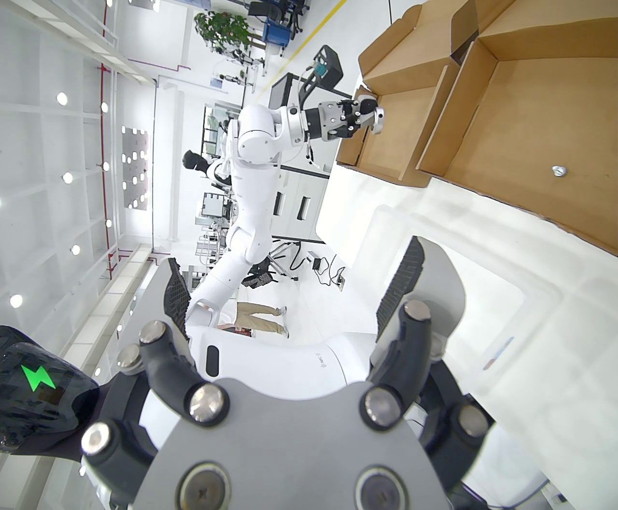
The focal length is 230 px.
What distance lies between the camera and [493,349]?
324 millimetres

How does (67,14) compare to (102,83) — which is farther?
(102,83)

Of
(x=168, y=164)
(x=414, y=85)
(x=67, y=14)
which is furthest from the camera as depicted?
(x=168, y=164)

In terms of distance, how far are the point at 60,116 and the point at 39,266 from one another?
8.041 feet

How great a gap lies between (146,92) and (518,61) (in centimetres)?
629.6

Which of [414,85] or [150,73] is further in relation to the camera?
[150,73]

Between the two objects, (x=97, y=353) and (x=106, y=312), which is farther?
(x=106, y=312)

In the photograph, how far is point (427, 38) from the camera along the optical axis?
18.84 inches

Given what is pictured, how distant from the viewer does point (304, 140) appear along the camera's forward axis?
0.460 metres

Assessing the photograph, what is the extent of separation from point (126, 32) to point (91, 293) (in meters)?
5.331

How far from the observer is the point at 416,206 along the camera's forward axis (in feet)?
1.615

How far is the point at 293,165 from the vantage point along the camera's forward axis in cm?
102.6

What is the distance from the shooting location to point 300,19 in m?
3.840

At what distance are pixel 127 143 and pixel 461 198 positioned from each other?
21.008ft

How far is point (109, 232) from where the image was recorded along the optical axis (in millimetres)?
5276

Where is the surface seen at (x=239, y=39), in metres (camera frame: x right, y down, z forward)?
(-1.051, -3.856, 4.087)

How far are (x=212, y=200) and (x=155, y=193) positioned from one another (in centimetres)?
227.8

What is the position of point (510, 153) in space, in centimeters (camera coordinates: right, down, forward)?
(32.4, -14.4, 32.4)

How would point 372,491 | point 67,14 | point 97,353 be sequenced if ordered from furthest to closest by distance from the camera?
point 97,353 > point 67,14 > point 372,491

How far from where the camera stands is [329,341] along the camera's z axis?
22.17 inches

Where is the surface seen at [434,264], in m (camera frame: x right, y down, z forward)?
(0.051, 0.006, 0.083)

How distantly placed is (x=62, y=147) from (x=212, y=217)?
2.645 meters

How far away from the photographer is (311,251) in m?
2.883
